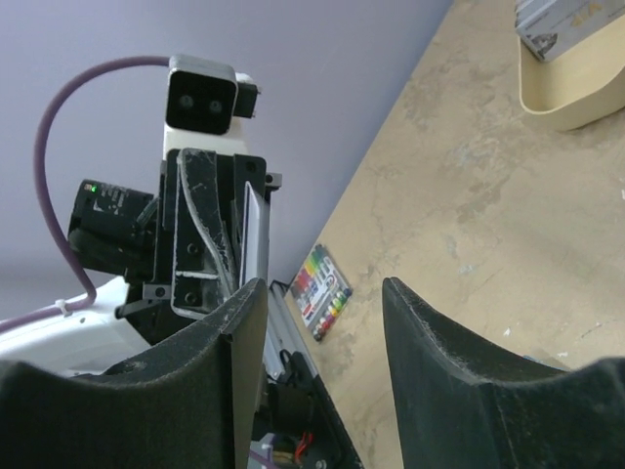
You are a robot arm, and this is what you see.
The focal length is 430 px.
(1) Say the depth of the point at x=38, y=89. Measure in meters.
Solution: About 0.583 m.
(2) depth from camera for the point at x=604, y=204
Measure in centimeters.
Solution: 34.5 cm or so.
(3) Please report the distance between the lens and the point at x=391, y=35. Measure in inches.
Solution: Maybe 27.2 in.
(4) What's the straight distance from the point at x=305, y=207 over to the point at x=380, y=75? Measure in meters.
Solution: Around 0.260 m.
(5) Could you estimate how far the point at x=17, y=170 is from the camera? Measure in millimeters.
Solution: Close to 613 mm.
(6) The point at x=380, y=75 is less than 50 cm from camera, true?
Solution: No
